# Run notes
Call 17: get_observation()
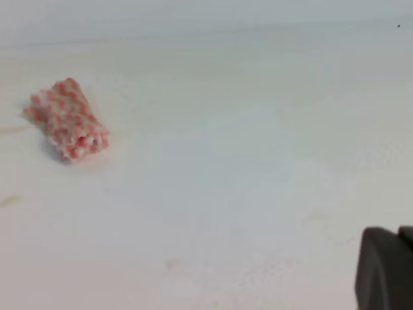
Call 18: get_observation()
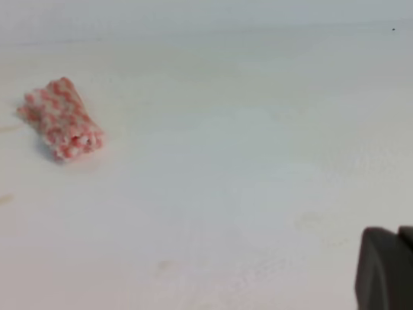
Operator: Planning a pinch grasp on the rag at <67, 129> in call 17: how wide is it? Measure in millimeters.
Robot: 48 mm
